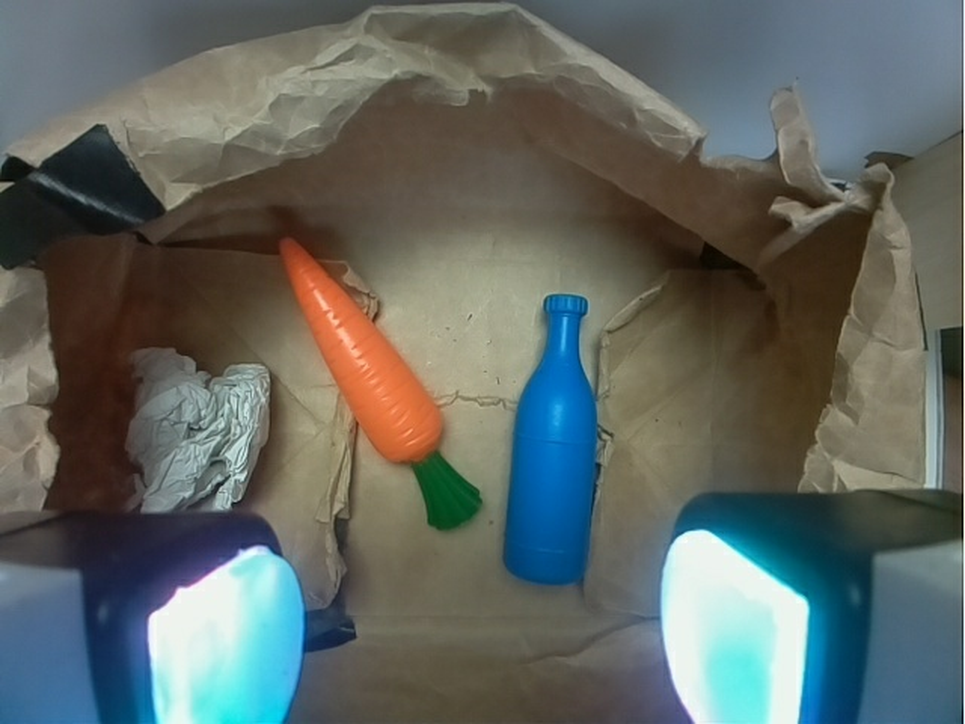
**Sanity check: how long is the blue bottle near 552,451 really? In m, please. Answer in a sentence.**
The actual length of the blue bottle near 552,451 is close to 0.110 m.

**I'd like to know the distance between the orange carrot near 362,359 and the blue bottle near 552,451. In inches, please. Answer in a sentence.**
Taking depth into account, the orange carrot near 362,359 and the blue bottle near 552,451 are 3.1 in apart.

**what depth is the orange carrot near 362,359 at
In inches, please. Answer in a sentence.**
The estimated depth of the orange carrot near 362,359 from the camera is 7.2 in.

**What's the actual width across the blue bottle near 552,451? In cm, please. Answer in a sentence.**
The blue bottle near 552,451 is roughly 3.1 cm across.

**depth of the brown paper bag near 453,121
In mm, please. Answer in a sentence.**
The camera sees the brown paper bag near 453,121 at a depth of 174 mm.

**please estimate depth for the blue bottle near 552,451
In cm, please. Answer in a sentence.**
Relative to the camera, the blue bottle near 552,451 sits at a depth of 18.5 cm.

